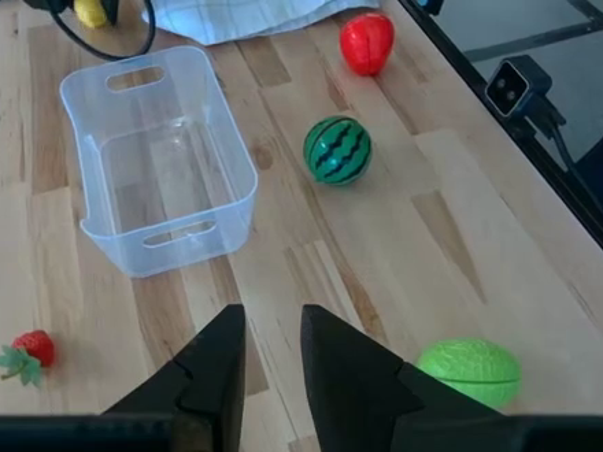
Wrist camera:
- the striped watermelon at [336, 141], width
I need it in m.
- 0.060 metres.
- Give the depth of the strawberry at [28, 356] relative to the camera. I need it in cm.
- 33.1 centimetres.
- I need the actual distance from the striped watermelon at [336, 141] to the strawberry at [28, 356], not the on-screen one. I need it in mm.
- 308 millimetres.
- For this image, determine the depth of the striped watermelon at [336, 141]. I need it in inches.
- 15.5 inches.
